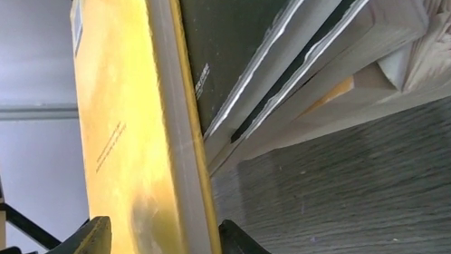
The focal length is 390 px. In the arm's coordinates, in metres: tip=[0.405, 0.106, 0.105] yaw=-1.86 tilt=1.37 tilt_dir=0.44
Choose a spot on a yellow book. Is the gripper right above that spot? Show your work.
Yellow book: pixel (148, 186)
Spot straight below the gripper: (161, 225)
Gap right in the picture ≈ 0.015 m, after correcting for the viewing angle (in raw pixels, the point is left of the landing spot)
Gap up in the picture ≈ 0.017 m
Picture right, in the arm's axes = (cos(yaw), sin(yaw)) = (cos(-1.86), sin(-1.86)) = (-0.285, -0.958)
Picture up, in the arm's axes = (-sin(yaw), cos(yaw)) = (0.958, -0.285)
Move = gap right × picture right + gap up × picture up = 0.015 × (-0.285, -0.958) + 0.017 × (0.958, -0.285) = (0.012, -0.019) m
Target = tip + move = (0.405, 0.106) + (0.012, -0.019) = (0.417, 0.087) m
Length of the move = √(0.012² + (-0.019)²) = 0.022 m
Lined up (within 0.02 m)? 0.022 ≥ 0.02, so no
